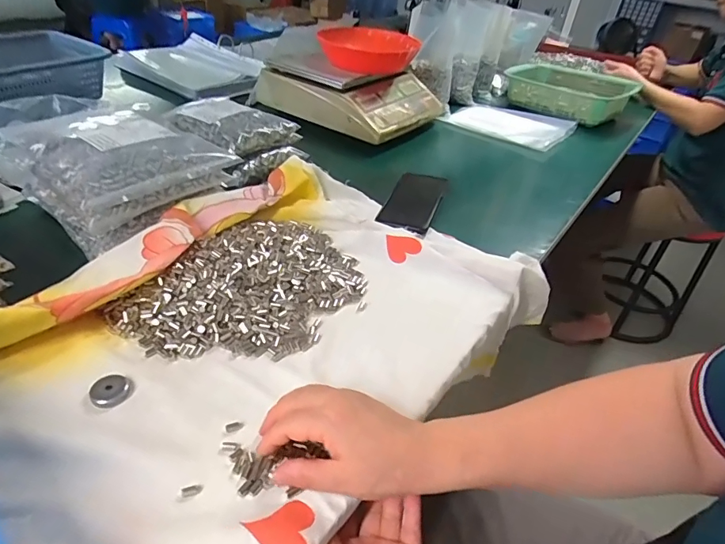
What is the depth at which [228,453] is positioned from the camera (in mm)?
350

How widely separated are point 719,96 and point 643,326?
82.2 centimetres

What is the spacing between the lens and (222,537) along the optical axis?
29.9cm

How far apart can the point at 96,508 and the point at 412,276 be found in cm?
37.9

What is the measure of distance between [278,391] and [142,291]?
0.629ft

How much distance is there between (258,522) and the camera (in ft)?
1.011

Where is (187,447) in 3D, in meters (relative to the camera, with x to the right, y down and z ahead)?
(-0.137, 0.138, 0.350)

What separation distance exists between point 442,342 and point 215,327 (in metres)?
0.234

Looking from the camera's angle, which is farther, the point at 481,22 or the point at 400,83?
the point at 481,22

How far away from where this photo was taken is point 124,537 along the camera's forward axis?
0.961 ft

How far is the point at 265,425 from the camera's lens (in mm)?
357

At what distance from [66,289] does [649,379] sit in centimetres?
51.5

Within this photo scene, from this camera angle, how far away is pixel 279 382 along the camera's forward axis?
0.409m

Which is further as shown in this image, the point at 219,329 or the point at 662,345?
the point at 662,345

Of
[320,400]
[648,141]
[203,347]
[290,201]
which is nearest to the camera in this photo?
[320,400]

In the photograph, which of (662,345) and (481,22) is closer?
(481,22)

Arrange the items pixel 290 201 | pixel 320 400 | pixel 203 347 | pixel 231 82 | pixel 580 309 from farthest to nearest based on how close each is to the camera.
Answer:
pixel 580 309, pixel 231 82, pixel 290 201, pixel 203 347, pixel 320 400

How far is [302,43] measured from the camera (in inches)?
37.08

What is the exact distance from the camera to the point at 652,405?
307 mm

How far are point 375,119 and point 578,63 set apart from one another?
35.98 inches

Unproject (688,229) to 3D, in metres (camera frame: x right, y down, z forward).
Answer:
(0.952, -0.123, 1.300)

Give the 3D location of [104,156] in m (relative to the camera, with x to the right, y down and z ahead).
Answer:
(-0.287, -0.129, 0.495)

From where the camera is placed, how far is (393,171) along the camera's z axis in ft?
3.132
